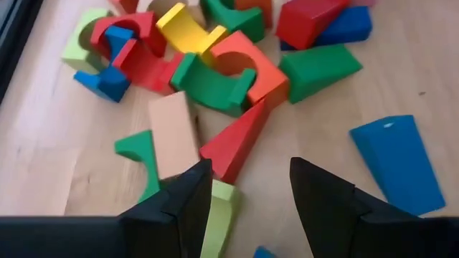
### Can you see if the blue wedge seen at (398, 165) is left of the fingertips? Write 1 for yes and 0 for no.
0

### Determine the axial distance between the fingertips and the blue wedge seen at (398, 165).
Looks like 1.1 inches.

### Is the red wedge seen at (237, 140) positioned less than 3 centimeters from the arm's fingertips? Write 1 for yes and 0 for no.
0

